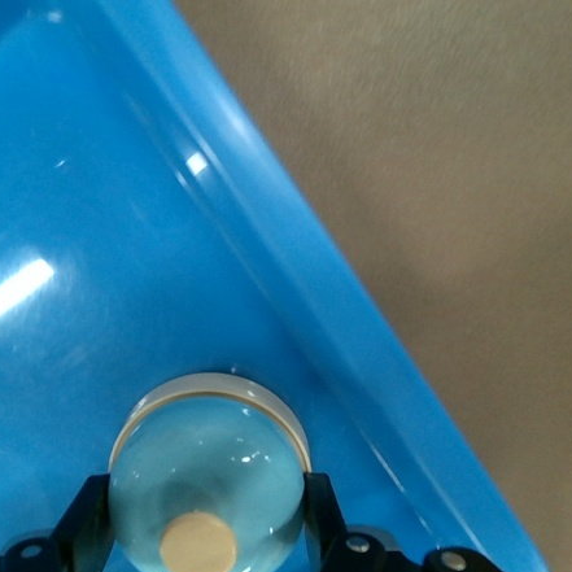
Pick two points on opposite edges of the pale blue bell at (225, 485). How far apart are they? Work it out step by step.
True span ~ 5.5 cm
Edges: (110, 481), (304, 488)
Span in pixels = sqrt((304 - 110)**2 + (488 - 481)**2) = 194 px
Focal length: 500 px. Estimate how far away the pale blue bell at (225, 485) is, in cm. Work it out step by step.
Depth = focal length * true span / span in pixels = 500 * 5.5 / 194 = 14.2 cm
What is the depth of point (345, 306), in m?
0.122
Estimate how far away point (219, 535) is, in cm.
12.8
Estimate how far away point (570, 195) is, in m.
0.144
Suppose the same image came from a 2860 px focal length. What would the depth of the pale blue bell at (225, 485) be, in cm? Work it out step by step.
Depth = focal length * true span / span in pixels = 2860 * 5.5 / 194 = 81.1 cm
